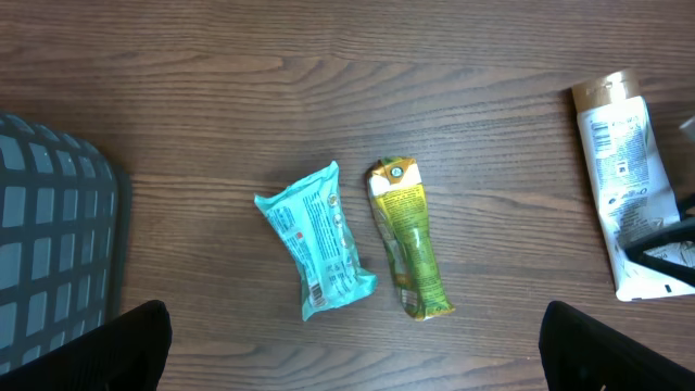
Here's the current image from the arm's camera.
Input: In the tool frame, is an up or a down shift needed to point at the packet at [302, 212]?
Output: Down.
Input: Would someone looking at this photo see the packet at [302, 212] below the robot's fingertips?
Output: No.
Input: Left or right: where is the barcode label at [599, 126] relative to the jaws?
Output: Right.
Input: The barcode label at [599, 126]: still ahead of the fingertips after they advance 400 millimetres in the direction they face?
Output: No.
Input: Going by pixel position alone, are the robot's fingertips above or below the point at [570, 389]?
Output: Above.
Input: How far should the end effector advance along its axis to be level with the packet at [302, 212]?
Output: 207 millimetres.
